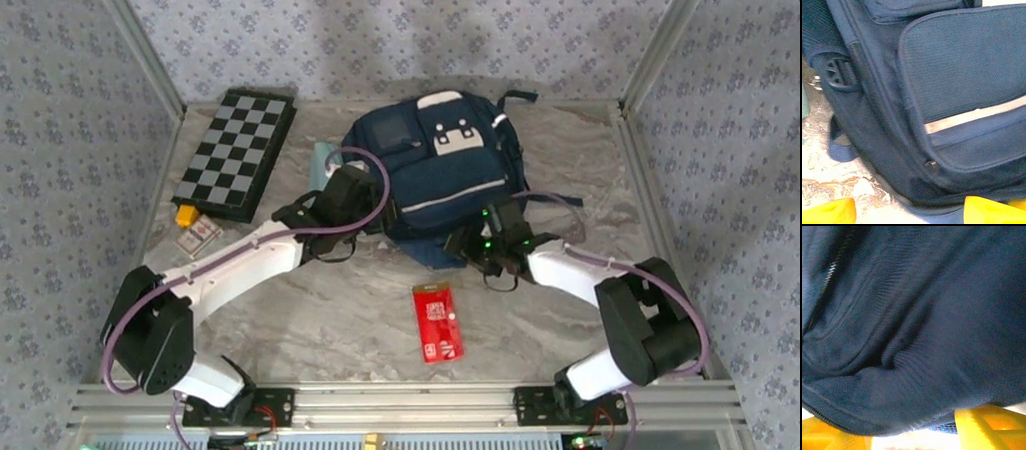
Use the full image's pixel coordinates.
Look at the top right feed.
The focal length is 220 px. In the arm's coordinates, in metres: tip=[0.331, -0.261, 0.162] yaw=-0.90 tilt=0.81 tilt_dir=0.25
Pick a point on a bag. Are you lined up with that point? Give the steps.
Bag: pixel (975, 94)
Going straight down, the gripper lands at: (866, 200)
Gap right in the picture ≈ 0.107 m
Gap up in the picture ≈ 0.104 m
Picture right, in the arm's axes = (cos(yaw), sin(yaw)) = (cos(-0.90), sin(-0.90)) = (0.622, -0.783)
Picture up, in the arm's axes = (-sin(yaw), cos(yaw)) = (0.783, 0.622)
Move = gap right · picture right + gap up · picture up = 0.107 · (0.622, -0.783) + 0.104 · (0.783, 0.622) = (0.148, -0.019) m
New position = tip + move = (0.331, -0.261) + (0.148, -0.019) = (0.479, -0.280) m
Distance to move = √(0.148² + (-0.019)²) = 0.149 m
Lined up (within 0.02 m)? 0.149 ≥ 0.02, so no
